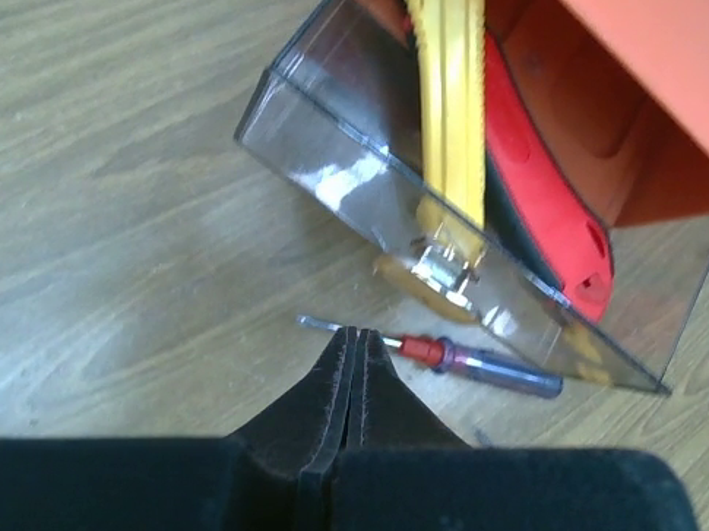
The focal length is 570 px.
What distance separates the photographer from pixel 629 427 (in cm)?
35.3

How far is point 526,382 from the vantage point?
0.31 meters

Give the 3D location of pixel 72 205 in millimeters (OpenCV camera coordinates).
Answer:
(-124, -26, 257)

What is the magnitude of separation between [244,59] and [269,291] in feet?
0.38

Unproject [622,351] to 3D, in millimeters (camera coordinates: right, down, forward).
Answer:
(88, 28, 183)

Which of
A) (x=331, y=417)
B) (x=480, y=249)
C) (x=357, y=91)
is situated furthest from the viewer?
(x=357, y=91)

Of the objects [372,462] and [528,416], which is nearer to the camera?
[372,462]

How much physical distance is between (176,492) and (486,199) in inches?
7.75

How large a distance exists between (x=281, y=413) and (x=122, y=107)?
0.727ft

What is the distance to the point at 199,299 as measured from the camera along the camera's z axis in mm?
272

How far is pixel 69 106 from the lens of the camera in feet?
0.85

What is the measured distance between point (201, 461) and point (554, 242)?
20.6 cm

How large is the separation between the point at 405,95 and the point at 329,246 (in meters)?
0.10

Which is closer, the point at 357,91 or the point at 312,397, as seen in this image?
the point at 312,397

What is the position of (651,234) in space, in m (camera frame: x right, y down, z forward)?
(0.124, -0.013, 0.232)

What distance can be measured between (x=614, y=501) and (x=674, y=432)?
1.318 feet

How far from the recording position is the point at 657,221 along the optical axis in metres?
0.23

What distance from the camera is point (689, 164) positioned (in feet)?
0.75

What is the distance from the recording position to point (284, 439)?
0.08m

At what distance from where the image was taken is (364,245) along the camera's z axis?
30.1 centimetres

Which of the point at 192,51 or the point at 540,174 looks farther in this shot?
the point at 192,51

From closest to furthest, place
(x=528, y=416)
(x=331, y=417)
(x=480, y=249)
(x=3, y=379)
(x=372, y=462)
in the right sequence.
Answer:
(x=372, y=462), (x=331, y=417), (x=480, y=249), (x=3, y=379), (x=528, y=416)

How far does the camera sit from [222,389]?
0.27 m
